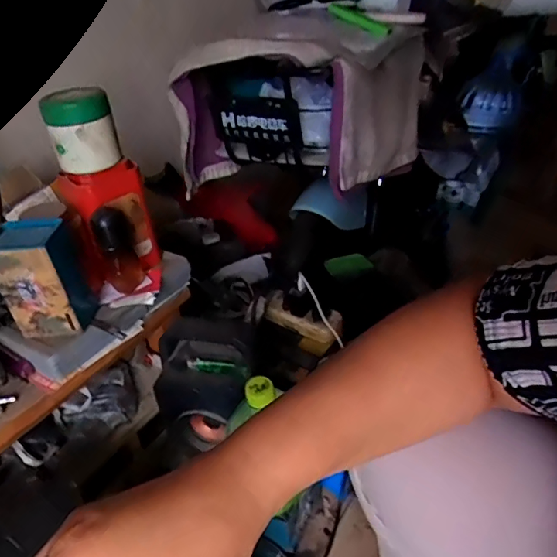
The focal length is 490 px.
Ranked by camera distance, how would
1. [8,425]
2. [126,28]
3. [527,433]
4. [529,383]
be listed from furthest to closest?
[126,28]
[8,425]
[527,433]
[529,383]

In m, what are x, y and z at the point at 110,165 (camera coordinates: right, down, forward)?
(-0.204, -0.137, 0.593)

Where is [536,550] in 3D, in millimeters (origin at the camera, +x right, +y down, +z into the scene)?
(193, 204, 366)

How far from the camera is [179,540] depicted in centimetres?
20.9

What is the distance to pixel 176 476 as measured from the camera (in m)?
0.233

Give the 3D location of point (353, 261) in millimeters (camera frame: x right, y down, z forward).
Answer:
(137, -30, 894)

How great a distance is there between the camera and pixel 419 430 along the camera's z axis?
318 millimetres

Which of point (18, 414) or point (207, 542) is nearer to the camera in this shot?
point (207, 542)

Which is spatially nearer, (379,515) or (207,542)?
(207,542)

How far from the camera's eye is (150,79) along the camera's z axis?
102.7cm

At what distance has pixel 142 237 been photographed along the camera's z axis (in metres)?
0.659

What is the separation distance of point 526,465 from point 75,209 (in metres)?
0.556

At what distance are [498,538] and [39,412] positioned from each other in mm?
467

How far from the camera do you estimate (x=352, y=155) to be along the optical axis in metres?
0.707

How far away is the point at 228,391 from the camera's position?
1.981 ft

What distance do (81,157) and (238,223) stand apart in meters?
0.690

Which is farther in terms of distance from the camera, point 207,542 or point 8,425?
point 8,425

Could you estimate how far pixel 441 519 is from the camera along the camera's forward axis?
1.264ft

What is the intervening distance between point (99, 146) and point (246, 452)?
44.7cm

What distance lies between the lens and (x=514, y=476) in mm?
363

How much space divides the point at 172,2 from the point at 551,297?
0.927m

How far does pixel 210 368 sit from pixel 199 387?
27 mm

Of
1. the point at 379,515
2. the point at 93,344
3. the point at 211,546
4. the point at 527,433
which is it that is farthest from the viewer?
the point at 93,344
